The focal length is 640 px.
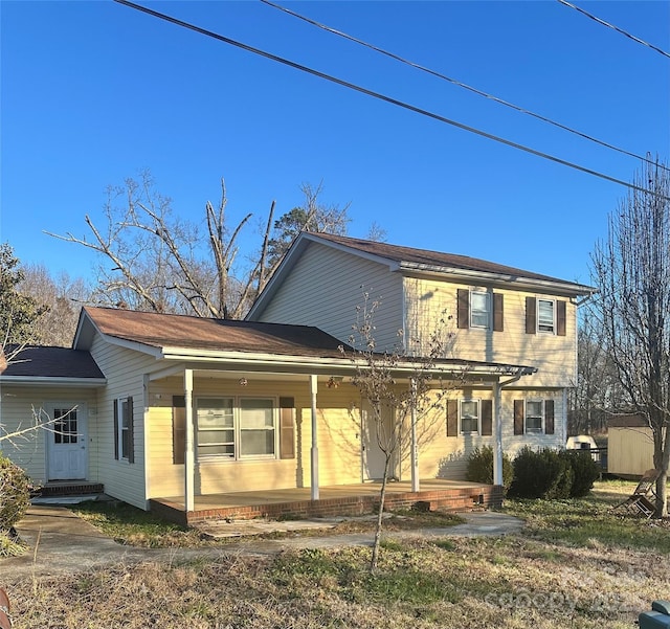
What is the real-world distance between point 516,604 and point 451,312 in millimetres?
10509

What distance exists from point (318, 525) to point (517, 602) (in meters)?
4.70

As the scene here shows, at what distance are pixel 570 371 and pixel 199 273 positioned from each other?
2040cm

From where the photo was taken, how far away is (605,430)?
4384cm

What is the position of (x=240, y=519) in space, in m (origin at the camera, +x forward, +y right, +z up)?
(10.79, -1.59, -3.45)

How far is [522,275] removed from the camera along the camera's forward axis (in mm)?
17766

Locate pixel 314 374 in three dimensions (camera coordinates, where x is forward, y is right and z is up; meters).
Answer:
(12.09, -0.38, -1.12)

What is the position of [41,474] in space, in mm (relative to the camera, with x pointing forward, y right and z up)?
(14328, -6555, -3576)

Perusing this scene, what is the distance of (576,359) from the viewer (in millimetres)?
18781

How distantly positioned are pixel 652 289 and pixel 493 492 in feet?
17.2

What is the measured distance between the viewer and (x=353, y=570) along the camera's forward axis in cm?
719

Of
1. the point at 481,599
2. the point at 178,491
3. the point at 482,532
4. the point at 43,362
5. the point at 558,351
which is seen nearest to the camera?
the point at 481,599

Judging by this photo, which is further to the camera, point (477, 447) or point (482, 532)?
point (477, 447)

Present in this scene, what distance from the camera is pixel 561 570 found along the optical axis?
7.68 metres

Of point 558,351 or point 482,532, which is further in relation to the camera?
point 558,351

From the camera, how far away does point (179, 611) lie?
5.76 m

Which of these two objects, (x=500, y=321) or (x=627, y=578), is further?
(x=500, y=321)

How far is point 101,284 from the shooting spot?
2991 centimetres

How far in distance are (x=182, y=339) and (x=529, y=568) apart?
770cm

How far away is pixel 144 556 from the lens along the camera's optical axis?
809 cm

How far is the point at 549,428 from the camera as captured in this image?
18141 mm

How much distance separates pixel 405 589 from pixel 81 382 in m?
10.2

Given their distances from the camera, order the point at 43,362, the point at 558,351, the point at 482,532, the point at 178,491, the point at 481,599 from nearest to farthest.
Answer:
the point at 481,599 → the point at 482,532 → the point at 178,491 → the point at 43,362 → the point at 558,351
